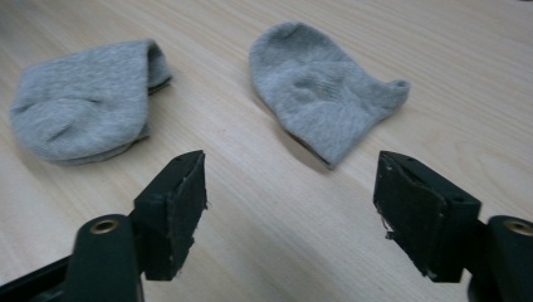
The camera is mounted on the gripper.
- Would a 6 cm slot accommodate the flat sock @ [321, 88] widthwise? Answer in JSON.
- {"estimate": false}
